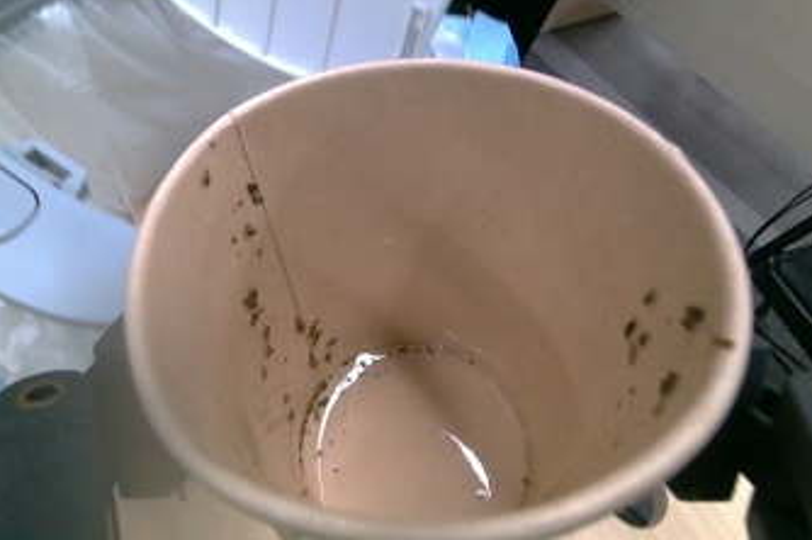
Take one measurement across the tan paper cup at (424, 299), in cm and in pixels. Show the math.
Actual size ≈ 7.7 cm
Edge pixels: (130, 295), (747, 304)
Size in the image = √((747 - 130)² + (304 - 295)²) = 617 px
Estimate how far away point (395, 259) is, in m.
0.145
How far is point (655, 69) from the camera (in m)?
1.805
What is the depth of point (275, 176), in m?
0.100
